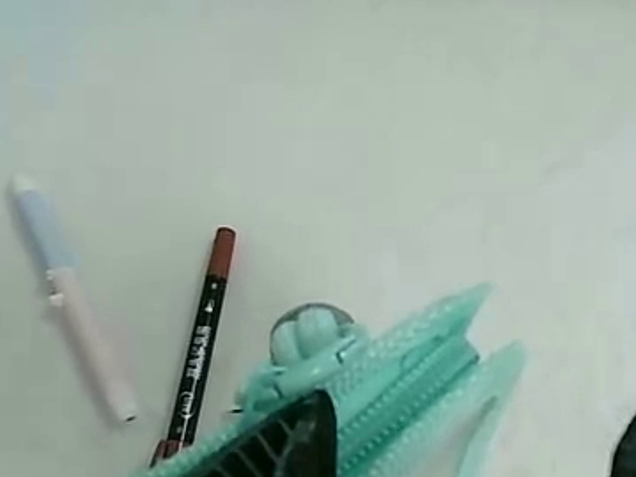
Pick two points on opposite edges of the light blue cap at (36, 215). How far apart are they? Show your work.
Physical span ≈ 4.1 cm
Edges: (20, 176), (59, 266)
Span in the image = sqrt((59 - 20)^2 + (266 - 176)^2) = 98 px
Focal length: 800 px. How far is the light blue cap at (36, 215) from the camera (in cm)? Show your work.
Depth = focal length * physical span / span in the image = 800 * 4.1 / 98 = 33.5 cm
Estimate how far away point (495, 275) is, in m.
0.304
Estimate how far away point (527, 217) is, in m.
0.309
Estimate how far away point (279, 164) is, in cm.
32.0
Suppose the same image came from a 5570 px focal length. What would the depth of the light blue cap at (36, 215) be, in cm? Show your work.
Depth = focal length * physical span / span in the image = 5570 * 4.1 / 98 = 233.0 cm
